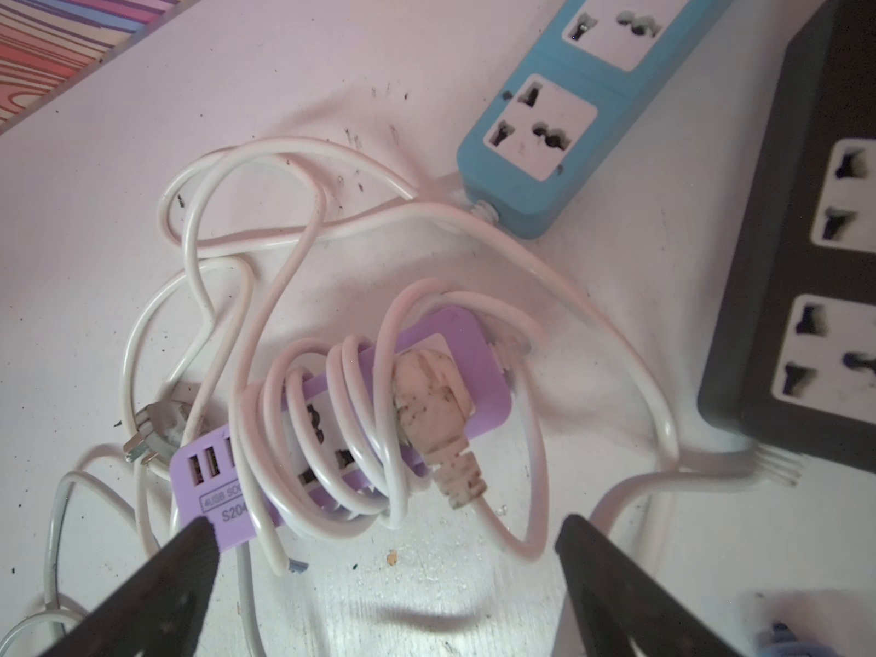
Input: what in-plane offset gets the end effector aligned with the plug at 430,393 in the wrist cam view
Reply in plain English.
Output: The sideways and vertical offset from the gripper's axis to the plug at 430,393 is 1.4 cm to the right and 1.4 cm up.
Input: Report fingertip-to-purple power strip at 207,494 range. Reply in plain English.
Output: Measured from the fingertips, the purple power strip at 207,494 is 11.8 cm away.
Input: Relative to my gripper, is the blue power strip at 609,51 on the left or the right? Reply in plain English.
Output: To grasp the blue power strip at 609,51, the jaws have to slide right.
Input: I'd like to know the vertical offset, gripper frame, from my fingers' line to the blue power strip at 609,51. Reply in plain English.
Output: The up/down move of the end effector in its own frame that lines it up with the blue power strip at 609,51 is 11.7 cm up.
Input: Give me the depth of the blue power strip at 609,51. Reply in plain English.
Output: The blue power strip at 609,51 sits 16.1 cm from the camera.
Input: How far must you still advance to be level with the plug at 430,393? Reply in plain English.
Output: Along where the gripper points, the separation between its tips and the plug at 430,393 is 4.0 cm.
